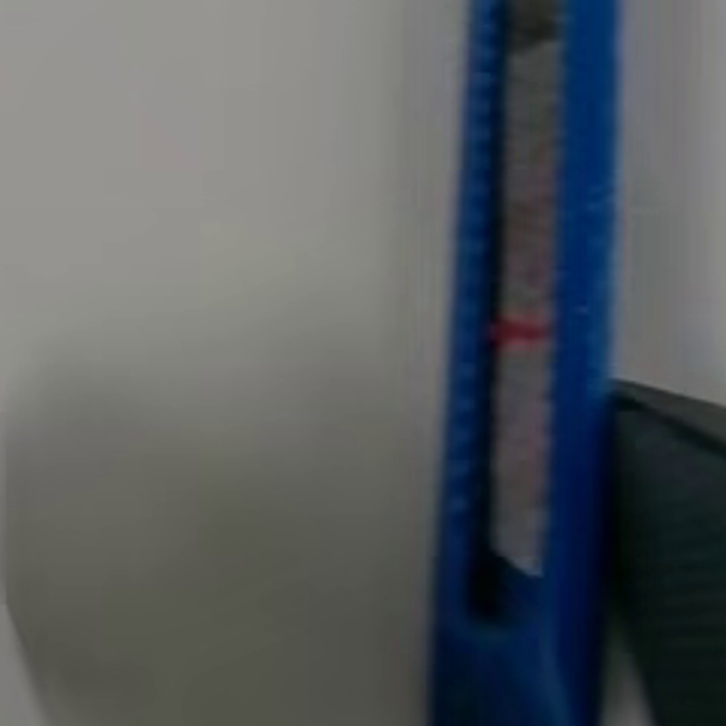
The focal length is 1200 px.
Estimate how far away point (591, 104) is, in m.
0.090
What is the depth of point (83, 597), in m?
0.105
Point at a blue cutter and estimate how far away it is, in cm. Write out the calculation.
Location: (533, 198)
Edges: (458, 190), (615, 198)
Size in pixels = √((615 - 458)² + (198 - 190)²) = 157 px
True size ≈ 1.3 cm
Depth = focal length · true size / size in pixels = 1200 · 1.3 / 157 = 9.9 cm
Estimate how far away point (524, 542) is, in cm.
9.2
